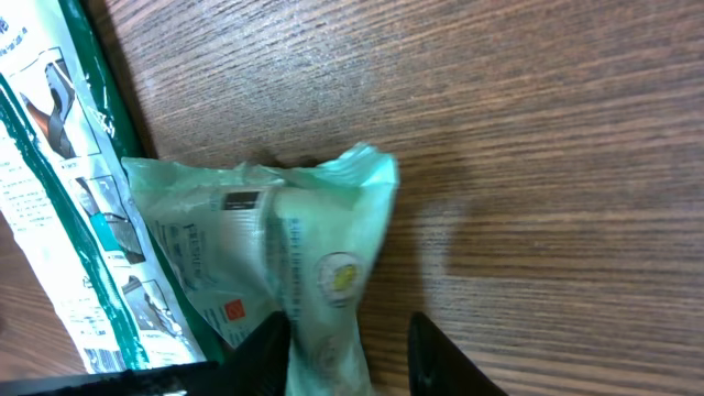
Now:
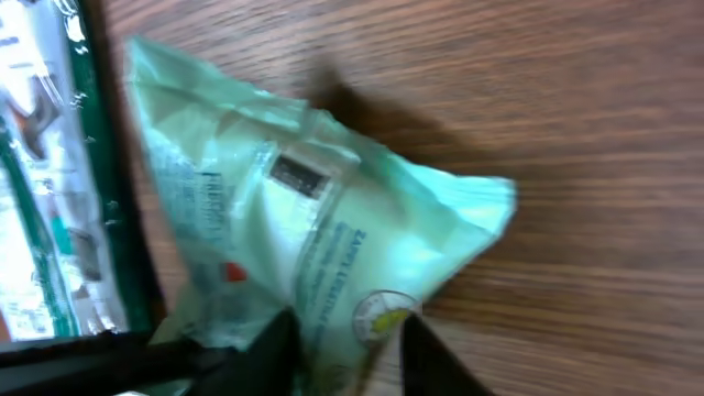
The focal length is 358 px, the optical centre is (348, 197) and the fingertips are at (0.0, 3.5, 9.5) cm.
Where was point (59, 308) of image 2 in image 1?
[116, 311]
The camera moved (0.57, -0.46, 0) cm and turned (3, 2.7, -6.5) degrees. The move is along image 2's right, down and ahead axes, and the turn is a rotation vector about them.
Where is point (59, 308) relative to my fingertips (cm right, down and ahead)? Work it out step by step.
Match in image 1: (116, 311)
Lens distortion: small, but the shift is too small to rely on once the turn is undone
Depth by eye ≈ 18.6 cm
Right of the camera ≈ -15.2 cm
Down from the camera ≈ 5.9 cm
From the fingertips = (right, down, depth) − fingertips = (-15.2, 5.9, 18.6) − (0.0, 3.5, 9.5) = (-15.2, 2.4, 9.1) cm
Between the fingers? no
